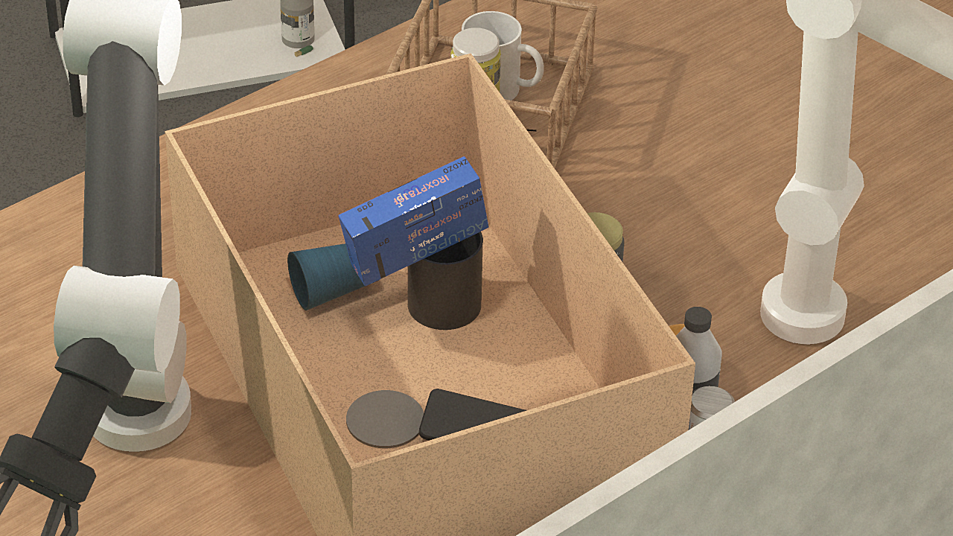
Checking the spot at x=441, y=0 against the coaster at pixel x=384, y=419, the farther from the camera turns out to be the spot at x=441, y=0.
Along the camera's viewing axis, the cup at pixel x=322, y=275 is 9.8 feet out.
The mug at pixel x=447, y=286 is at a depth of 9.7 feet.
